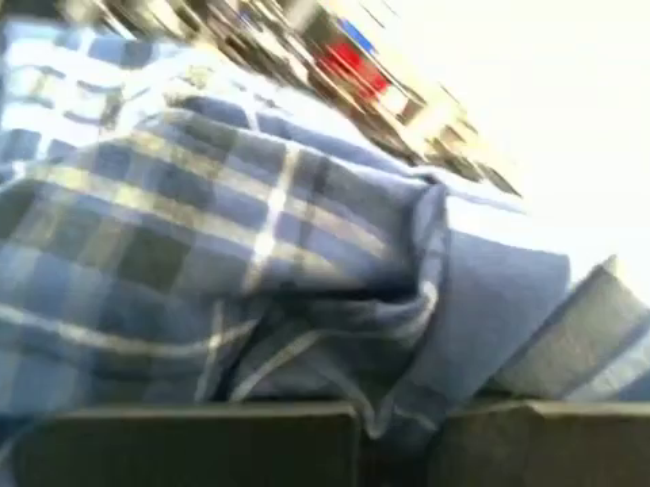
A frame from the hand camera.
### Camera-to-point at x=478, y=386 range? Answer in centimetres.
Roughly 6 centimetres.

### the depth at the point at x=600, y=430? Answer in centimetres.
Its depth is about 4 centimetres.

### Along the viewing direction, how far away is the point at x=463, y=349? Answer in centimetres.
7 centimetres from the camera.

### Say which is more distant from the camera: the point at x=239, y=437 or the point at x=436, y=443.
The point at x=436, y=443 sits farther back.

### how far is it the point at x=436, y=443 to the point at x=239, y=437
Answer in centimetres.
roughly 3 centimetres

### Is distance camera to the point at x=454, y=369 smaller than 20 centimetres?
yes

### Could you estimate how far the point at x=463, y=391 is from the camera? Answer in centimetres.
Maybe 6 centimetres.

